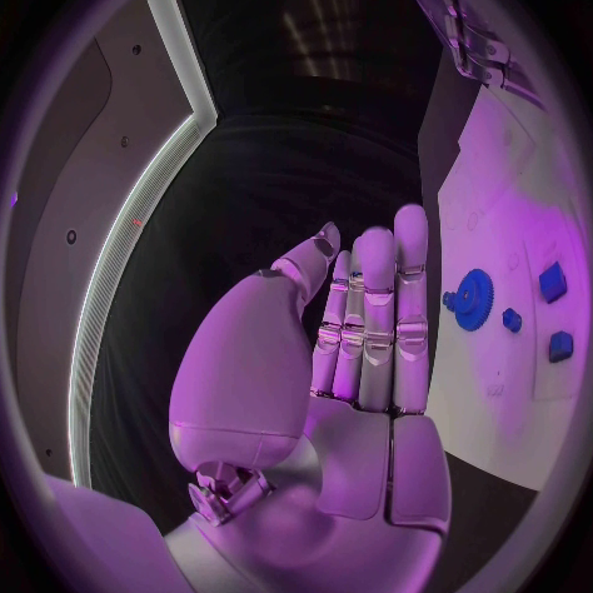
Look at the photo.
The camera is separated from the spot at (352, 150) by 66.2 centimeters.
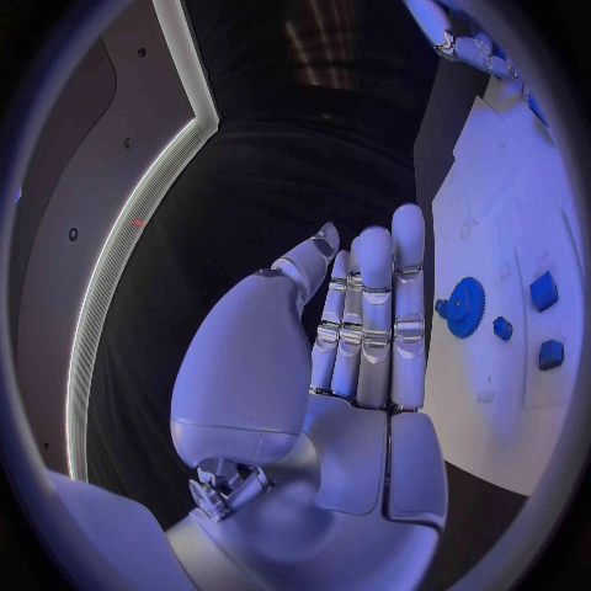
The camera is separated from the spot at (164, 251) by 78.3 centimeters.
